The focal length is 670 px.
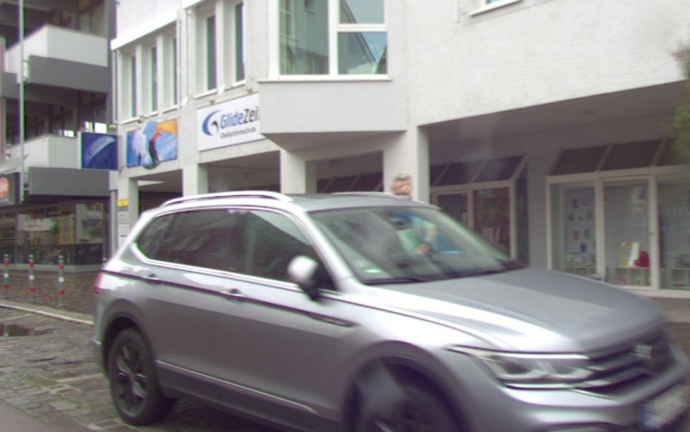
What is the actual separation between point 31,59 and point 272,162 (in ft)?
44.1

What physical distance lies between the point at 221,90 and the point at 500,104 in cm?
670

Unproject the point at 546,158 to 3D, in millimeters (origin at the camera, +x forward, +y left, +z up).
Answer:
(12244, -3825, 1069)

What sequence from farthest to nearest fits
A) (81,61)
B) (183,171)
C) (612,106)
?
(81,61) → (183,171) → (612,106)

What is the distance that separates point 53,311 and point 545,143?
9.41 metres

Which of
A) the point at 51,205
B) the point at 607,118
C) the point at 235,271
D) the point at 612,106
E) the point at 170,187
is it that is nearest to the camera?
the point at 235,271

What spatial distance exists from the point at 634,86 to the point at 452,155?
5.97 metres

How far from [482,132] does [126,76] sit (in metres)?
12.6

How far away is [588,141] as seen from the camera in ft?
37.5

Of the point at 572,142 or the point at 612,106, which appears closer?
the point at 612,106

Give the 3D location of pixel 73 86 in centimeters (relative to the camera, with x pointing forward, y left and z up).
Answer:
(2394, 894, 424)

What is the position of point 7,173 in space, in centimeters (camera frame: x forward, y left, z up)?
(2601, 1191, 149)

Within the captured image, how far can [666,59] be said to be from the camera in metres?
7.67

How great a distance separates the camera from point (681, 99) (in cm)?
859

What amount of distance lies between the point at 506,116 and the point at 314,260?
22.4 feet

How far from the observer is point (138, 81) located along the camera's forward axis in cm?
1942

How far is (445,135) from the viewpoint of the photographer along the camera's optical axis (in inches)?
464

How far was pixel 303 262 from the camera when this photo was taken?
3545 millimetres

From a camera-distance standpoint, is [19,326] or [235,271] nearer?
[235,271]

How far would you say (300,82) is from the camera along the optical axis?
36.6 ft

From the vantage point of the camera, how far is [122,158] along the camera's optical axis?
20187 mm

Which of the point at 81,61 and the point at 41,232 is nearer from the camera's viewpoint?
the point at 81,61

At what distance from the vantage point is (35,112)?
2905 centimetres
